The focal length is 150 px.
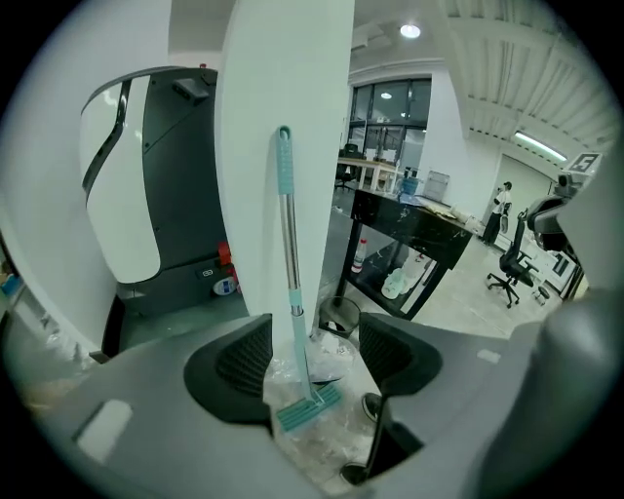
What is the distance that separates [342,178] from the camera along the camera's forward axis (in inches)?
127.74

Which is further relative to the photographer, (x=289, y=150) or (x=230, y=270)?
(x=230, y=270)

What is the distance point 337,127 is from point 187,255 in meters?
0.678

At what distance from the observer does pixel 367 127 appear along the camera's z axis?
4.889 metres

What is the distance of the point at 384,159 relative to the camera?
487.5 cm

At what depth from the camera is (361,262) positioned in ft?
2.847

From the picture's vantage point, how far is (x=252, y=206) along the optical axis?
206mm

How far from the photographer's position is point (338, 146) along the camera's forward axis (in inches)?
9.79

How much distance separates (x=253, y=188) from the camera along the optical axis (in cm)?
19.3

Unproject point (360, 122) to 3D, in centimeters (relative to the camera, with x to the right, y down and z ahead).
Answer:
(191.0, -512.9, 492.8)

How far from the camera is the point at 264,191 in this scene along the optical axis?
0.206 metres

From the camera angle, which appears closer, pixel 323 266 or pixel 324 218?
pixel 324 218

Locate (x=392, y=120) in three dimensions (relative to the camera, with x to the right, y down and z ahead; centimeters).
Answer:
(284.6, -456.5, 402.3)

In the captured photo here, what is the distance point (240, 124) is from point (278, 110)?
2.21 inches

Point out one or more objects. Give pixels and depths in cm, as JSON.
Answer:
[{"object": "mop", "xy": [290, 254], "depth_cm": 23.2}]

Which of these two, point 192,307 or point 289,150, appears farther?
point 192,307

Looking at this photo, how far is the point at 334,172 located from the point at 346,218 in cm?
174.1

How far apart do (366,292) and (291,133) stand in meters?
0.826
